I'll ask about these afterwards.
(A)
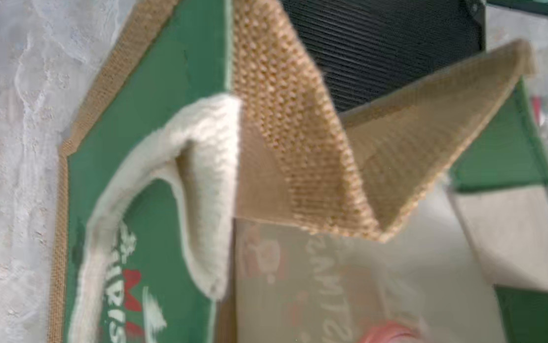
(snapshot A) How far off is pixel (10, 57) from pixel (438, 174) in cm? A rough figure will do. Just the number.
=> 33
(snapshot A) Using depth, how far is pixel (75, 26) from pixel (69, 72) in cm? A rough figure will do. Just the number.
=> 4
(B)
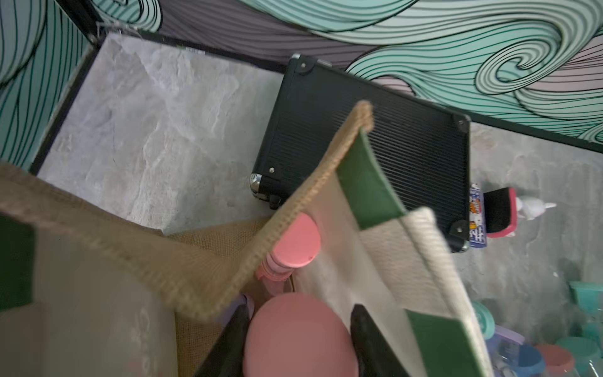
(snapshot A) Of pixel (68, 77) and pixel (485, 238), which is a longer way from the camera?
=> pixel (68, 77)
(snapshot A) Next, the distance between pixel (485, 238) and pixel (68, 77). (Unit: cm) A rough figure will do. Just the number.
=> 32
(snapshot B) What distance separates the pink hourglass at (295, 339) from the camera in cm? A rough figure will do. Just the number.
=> 7
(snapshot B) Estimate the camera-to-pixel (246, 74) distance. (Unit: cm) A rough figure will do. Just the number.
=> 36
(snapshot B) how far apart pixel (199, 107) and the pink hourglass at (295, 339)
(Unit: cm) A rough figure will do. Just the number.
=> 35
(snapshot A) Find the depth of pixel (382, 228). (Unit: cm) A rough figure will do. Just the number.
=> 10
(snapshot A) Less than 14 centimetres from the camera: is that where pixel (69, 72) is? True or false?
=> false
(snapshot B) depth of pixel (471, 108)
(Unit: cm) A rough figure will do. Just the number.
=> 44
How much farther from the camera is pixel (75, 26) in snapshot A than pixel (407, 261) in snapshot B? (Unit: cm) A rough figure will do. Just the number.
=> 20
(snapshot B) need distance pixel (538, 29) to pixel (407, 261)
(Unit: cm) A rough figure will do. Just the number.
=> 44
